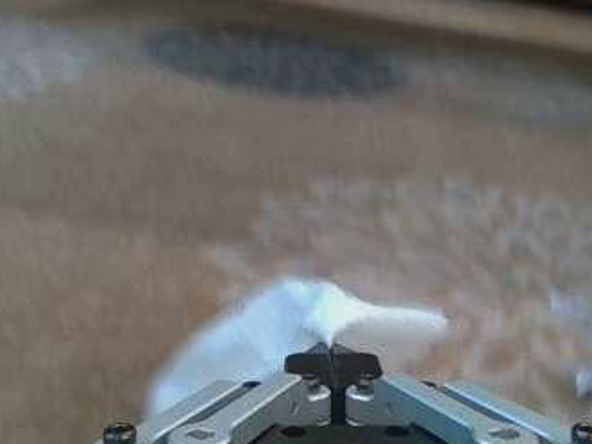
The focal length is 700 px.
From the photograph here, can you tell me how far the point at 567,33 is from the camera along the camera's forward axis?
1.580 meters

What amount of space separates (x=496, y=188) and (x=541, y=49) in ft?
2.612

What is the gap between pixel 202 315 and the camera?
0.414 metres

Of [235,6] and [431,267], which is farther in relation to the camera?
[235,6]

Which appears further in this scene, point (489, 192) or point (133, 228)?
point (489, 192)

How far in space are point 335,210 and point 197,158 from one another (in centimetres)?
14.1

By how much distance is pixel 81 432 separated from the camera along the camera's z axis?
0.319 metres

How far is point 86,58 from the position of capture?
2.825ft

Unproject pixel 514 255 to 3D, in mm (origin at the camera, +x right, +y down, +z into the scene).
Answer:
(168, 25, 543)

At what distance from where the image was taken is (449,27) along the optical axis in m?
1.433

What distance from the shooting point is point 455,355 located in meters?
0.413

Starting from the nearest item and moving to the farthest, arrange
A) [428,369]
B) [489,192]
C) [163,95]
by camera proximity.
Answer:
1. [428,369]
2. [489,192]
3. [163,95]

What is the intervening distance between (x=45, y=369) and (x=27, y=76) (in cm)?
50.8

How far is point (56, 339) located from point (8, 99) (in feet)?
1.304

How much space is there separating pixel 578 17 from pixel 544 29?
1.163 ft

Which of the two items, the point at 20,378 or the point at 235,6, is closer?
the point at 20,378

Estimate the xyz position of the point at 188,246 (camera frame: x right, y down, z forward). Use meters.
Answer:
(-0.074, 0.016, 0.483)

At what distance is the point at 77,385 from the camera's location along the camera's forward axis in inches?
13.60

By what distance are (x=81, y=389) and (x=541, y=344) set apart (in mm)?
274

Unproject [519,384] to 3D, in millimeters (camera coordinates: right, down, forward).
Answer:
(126, 92, 399)

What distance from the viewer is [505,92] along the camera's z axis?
1.006m

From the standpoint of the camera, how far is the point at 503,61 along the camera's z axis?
1188 mm

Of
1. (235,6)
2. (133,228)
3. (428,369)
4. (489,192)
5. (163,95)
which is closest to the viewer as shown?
(428,369)
